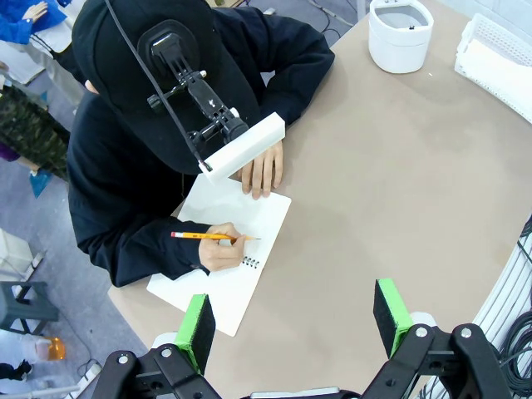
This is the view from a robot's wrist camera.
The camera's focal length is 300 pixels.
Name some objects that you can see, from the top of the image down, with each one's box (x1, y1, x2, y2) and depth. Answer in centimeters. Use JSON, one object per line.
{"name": "white plastic container", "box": [368, 0, 434, 73], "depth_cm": 48.2}
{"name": "white spiral notebook", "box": [147, 175, 291, 337], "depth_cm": 53.7}
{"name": "white plastic container", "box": [0, 229, 33, 275], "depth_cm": 152.5}
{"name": "orange bottle", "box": [44, 337, 66, 361], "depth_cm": 141.8}

